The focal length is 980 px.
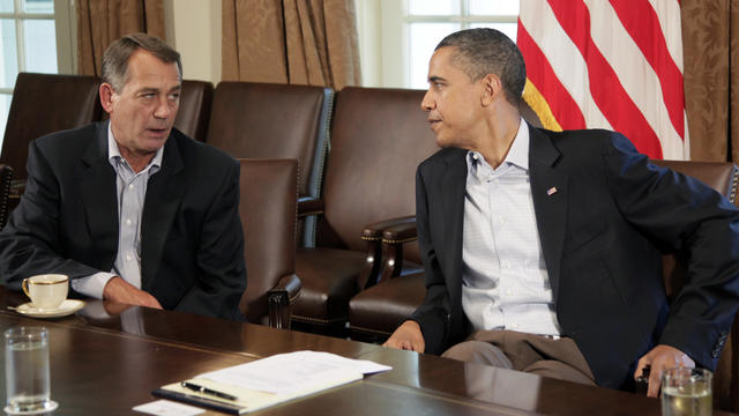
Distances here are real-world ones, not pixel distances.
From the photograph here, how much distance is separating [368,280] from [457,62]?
126 centimetres

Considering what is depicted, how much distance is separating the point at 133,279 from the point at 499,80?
107 centimetres

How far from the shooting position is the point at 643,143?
3438 mm

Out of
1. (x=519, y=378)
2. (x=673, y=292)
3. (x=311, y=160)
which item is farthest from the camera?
(x=311, y=160)

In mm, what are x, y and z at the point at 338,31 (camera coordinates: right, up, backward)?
(-138, 795, -4430)

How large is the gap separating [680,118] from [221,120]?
2.05 meters

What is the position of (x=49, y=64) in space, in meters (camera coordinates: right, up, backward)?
(-1.98, 0.89, -6.06)

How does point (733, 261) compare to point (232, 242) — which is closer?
point (733, 261)

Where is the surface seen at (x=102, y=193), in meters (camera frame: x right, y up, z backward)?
(-0.69, 0.04, -2.54)

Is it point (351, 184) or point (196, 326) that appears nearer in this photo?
point (196, 326)

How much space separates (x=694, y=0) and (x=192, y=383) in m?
2.65

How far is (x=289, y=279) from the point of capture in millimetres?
2744

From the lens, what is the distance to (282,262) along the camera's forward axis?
9.09ft

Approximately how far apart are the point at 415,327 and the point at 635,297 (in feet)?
1.65

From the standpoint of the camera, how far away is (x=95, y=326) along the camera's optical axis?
6.32ft

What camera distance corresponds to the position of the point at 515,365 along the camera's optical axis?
2.22m

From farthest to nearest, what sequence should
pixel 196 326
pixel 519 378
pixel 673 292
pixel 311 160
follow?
pixel 311 160 → pixel 673 292 → pixel 196 326 → pixel 519 378

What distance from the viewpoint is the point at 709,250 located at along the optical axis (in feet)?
6.89

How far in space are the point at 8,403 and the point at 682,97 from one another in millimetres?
2655

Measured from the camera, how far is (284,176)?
9.20 feet

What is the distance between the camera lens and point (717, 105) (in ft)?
11.5

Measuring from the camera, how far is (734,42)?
3.49m

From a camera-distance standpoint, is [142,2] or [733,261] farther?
[142,2]
